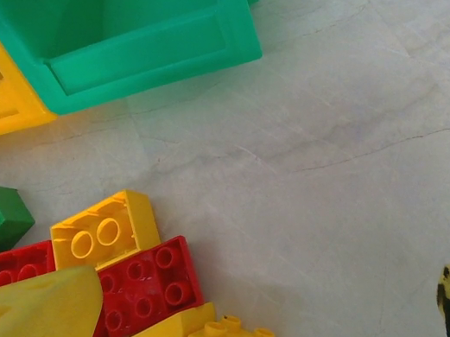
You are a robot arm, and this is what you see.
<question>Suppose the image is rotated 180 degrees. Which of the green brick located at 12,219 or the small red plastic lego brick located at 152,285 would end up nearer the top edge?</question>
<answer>the small red plastic lego brick</answer>
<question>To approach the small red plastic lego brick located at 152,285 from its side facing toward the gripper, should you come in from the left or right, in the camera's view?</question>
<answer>right</answer>
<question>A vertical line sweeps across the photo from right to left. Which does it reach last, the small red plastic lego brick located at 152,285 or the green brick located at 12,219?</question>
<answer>the green brick</answer>
